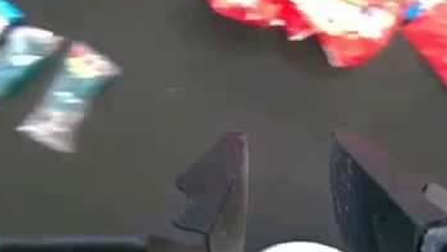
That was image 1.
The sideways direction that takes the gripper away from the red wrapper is left.
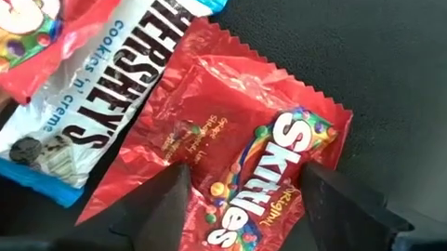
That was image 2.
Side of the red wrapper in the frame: left.
